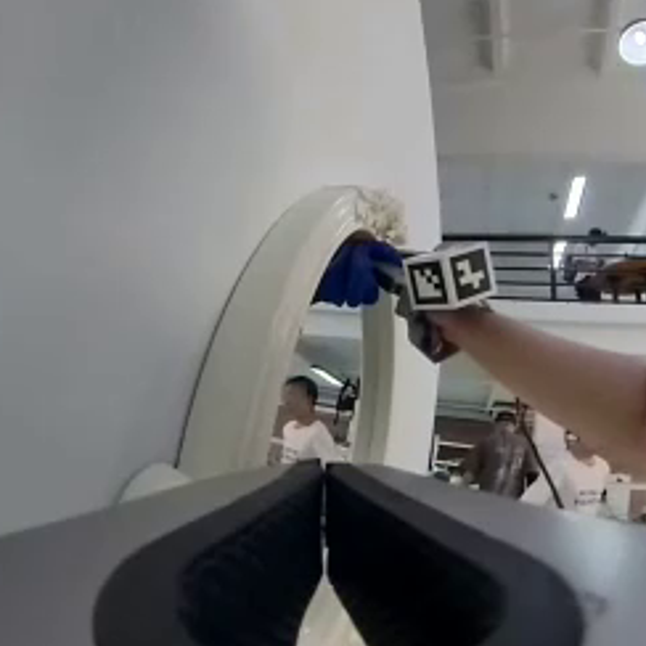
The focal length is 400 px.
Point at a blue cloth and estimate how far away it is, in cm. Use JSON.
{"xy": [348, 284], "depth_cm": 55.0}
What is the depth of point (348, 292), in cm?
55.4
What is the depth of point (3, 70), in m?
0.146
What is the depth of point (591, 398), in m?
0.416
